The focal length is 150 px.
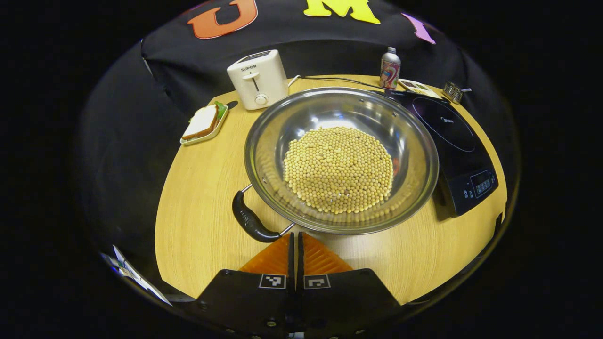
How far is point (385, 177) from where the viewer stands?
0.206 m

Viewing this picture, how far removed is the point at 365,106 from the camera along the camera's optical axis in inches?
9.13

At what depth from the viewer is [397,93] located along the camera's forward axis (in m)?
0.270

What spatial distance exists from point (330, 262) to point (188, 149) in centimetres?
43.4

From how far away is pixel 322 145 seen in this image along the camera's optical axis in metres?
0.253

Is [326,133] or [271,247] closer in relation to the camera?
[271,247]

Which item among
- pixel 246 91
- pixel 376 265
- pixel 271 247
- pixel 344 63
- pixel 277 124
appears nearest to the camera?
pixel 271 247

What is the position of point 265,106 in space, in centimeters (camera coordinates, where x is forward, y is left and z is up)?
(34.7, 9.0, 19.1)

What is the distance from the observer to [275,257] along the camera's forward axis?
97mm

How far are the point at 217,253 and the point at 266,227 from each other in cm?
10.2

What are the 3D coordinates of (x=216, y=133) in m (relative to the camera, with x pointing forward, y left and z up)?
(0.332, 0.216, 0.110)

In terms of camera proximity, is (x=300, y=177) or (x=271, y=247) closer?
(x=271, y=247)

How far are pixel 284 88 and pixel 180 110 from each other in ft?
1.905

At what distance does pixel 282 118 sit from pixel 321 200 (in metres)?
0.163

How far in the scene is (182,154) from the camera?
322mm

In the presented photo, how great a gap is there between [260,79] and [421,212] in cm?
43.1

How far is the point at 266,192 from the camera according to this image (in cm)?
16.3

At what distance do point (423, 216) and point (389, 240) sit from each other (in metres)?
0.072

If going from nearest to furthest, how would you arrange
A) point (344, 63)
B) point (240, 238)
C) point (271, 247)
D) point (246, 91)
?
1. point (271, 247)
2. point (240, 238)
3. point (246, 91)
4. point (344, 63)

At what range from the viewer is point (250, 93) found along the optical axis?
309 millimetres

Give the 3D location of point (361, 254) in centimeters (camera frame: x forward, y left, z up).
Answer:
(15.8, -7.9, -12.2)

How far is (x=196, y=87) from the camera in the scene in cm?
43.1

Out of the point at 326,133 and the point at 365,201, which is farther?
the point at 326,133
